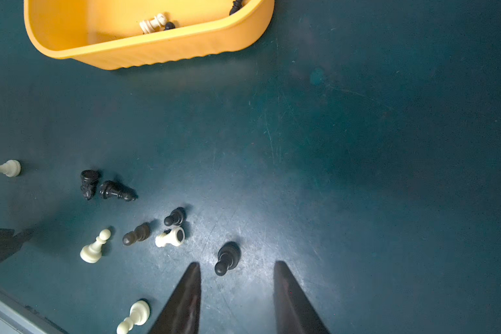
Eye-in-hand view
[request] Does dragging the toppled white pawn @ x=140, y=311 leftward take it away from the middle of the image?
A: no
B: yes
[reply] B: yes
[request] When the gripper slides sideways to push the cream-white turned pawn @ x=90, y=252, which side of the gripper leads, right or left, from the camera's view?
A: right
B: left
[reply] B: left
